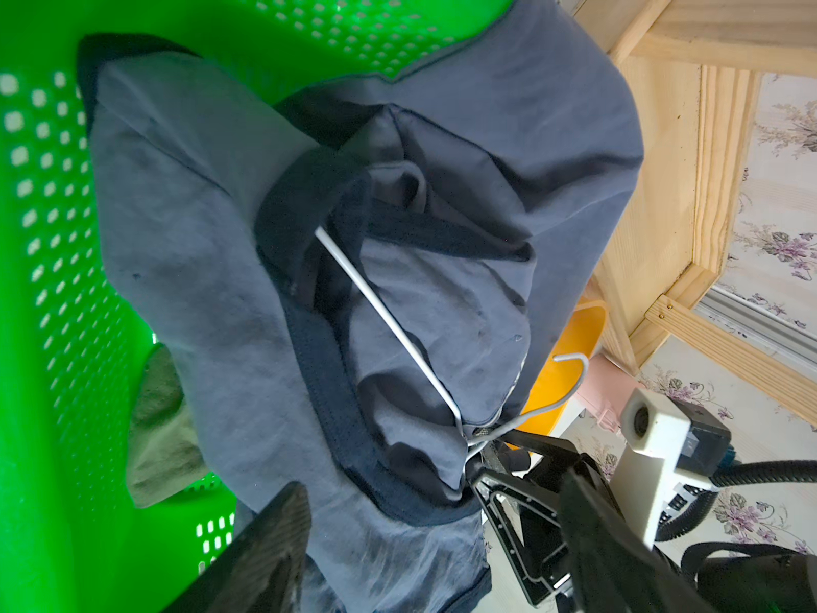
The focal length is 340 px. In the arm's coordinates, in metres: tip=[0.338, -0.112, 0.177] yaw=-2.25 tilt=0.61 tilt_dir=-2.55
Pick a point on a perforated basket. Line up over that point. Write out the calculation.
Perforated basket: pixel (52, 343)
Where the gripper would land: (340, 339)
Offset right in the picture ≈ -0.080 m
Offset up in the picture ≈ 0.027 m
Picture right, in the arm's axes = (cos(yaw), sin(yaw)) = (cos(-2.25), sin(-2.25)) = (-0.628, -0.778)
Picture up, in the arm's axes = (-sin(yaw), cos(yaw)) = (0.778, -0.628)
Move = offset right · picture right + offset up · picture up = -0.080 · (-0.628, -0.778) + 0.027 · (0.778, -0.628) = (0.071, 0.045) m
Target = tip + move = (0.338, -0.112) + (0.071, 0.045) = (0.409, -0.067) m
Length of the move = √(0.071² + 0.045²) = 0.084 m
Lined up before moving (within 0.02 m)? 0.084 ≥ 0.02, so no
